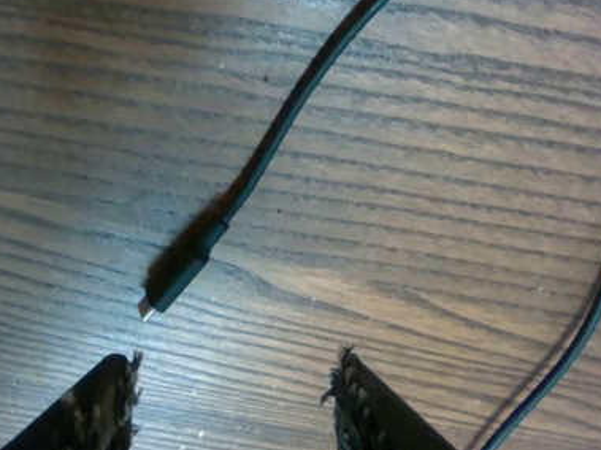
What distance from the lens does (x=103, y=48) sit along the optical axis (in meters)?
0.131

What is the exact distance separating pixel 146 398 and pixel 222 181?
0.302 feet

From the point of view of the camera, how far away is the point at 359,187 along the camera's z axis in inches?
6.50

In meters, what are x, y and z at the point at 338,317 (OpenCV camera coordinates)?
(0.013, 0.033, 0.188)

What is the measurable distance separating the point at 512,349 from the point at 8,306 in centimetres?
18.5

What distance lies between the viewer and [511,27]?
0.494 feet

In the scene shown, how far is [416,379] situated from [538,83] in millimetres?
117

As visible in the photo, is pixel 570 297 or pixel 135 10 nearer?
pixel 135 10

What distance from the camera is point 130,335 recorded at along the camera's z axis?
175 millimetres

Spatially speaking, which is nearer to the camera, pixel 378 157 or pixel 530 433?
pixel 378 157

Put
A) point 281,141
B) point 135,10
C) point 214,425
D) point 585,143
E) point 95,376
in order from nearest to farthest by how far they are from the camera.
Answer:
point 95,376 → point 135,10 → point 281,141 → point 585,143 → point 214,425

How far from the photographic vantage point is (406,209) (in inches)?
6.78

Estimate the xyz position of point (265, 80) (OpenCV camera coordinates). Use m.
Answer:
(-0.010, -0.041, 0.144)

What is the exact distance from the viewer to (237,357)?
0.189 meters

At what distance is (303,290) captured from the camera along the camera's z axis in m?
0.180

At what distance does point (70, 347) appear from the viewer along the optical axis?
0.569ft

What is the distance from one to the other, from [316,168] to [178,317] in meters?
0.070

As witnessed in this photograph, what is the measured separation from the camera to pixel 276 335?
0.187 metres

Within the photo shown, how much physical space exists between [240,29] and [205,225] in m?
0.060

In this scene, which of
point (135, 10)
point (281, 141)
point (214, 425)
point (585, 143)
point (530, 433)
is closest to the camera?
point (135, 10)

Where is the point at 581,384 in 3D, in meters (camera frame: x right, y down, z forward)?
(0.114, 0.065, 0.227)

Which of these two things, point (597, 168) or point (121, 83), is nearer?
point (121, 83)

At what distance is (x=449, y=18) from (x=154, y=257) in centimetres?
11.3
